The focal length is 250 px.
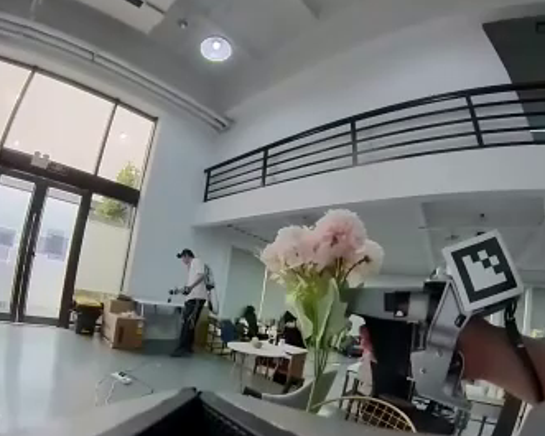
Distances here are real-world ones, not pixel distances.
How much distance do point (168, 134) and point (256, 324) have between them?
479.4 centimetres

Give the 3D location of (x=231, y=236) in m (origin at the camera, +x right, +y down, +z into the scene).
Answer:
(-0.930, 0.404, 5.726)

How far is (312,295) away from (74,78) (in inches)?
215.42

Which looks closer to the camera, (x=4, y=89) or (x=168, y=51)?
(x=4, y=89)

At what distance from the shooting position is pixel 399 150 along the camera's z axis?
10.506 feet

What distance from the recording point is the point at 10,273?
2.34m

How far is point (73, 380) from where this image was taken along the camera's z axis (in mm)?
1437

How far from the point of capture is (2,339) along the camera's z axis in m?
1.58

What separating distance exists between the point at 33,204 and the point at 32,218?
223 millimetres

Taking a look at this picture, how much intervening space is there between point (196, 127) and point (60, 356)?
5.10 m

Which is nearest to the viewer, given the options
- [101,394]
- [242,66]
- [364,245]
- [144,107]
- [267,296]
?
[364,245]

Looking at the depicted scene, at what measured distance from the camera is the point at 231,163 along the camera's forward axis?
5040 mm

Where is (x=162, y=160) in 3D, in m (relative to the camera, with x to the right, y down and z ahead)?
(-2.070, -1.200, 4.570)

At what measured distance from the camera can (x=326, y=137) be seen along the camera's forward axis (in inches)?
151.73

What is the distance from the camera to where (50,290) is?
2791 millimetres

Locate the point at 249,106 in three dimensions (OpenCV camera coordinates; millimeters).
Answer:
(-382, -2298, 5110)

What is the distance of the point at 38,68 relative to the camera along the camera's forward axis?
9.849 ft

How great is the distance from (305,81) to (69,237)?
15.982 ft

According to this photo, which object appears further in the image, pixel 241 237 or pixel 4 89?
pixel 241 237

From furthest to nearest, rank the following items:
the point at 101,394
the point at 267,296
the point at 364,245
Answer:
the point at 267,296, the point at 101,394, the point at 364,245

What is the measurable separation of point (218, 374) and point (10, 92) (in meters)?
5.65

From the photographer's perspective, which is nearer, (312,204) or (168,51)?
(312,204)

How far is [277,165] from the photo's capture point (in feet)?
14.10
